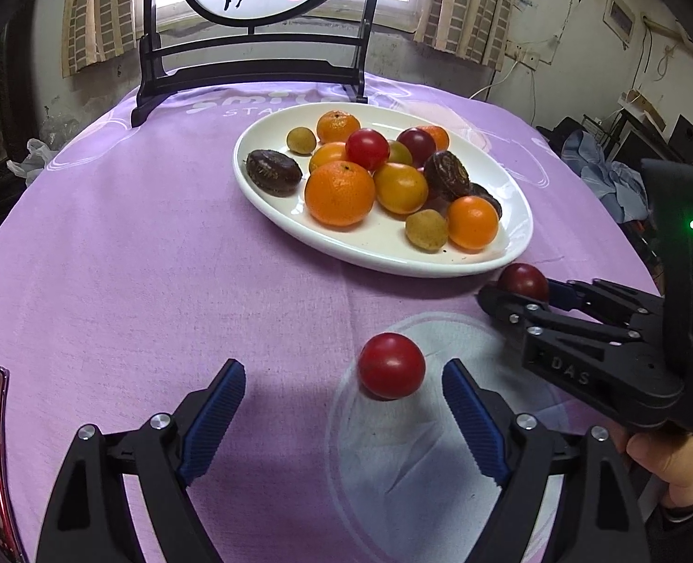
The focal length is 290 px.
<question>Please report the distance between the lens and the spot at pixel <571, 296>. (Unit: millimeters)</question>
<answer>153 mm</answer>
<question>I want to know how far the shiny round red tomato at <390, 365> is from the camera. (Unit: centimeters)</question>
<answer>12.1 cm</answer>
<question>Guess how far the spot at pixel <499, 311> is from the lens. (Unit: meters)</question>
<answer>0.156 m</answer>
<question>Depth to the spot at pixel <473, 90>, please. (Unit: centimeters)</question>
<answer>89.7 cm</answer>
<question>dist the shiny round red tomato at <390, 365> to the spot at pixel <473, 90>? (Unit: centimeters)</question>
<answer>123.6 cm</answer>
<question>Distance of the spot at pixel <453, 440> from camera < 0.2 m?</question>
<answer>yes</answer>
